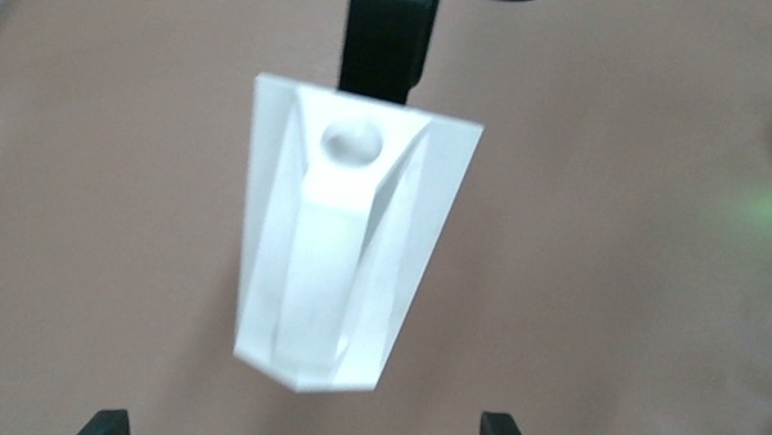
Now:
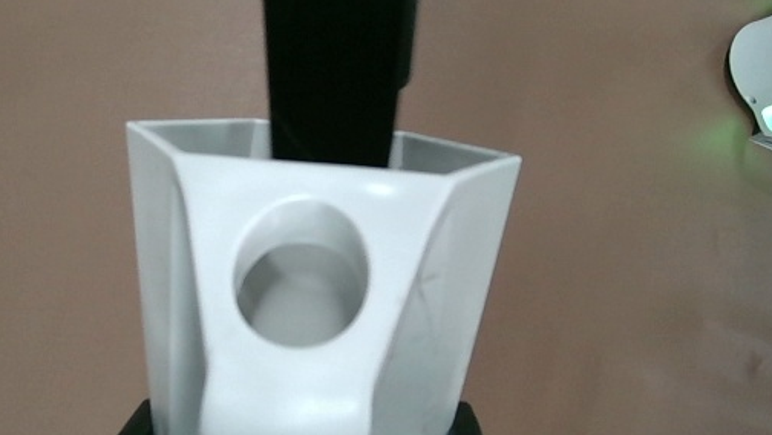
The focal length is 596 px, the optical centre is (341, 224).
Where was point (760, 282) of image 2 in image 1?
out of view
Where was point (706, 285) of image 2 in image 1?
[732, 346]
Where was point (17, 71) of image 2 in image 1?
[130, 66]
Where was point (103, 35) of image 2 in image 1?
[205, 44]
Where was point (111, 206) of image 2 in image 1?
[191, 192]
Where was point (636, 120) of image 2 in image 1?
[683, 179]
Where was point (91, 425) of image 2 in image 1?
[147, 380]
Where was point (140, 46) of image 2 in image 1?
[235, 57]
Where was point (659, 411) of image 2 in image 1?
out of view
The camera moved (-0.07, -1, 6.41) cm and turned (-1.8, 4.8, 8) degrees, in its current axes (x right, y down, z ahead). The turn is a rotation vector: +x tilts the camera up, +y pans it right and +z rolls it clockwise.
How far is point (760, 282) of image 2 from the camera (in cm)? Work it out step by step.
Same point in image 1: out of view, so can't triangulate
Depth ≈ 70.1 cm
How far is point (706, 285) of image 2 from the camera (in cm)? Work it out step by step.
Same point in image 1: (732, 346)
Lens distortion: small
With the camera's turn undone = (732, 346) rotated by (1.8, -4.8, -8) degrees = (674, 272)
Disparity in x = 674 - 706 = -32 px
Pixels from centre = 674 - 341 = 333 px
Depth = (focal length × move right - pixels from centre × move ahead) / disparity = (596 × (-0.07) - 333 × 6.41) / (-32) = (-41.72 - 2134.53) / (-32) = -2176.25 / (-32) = 68.0 cm
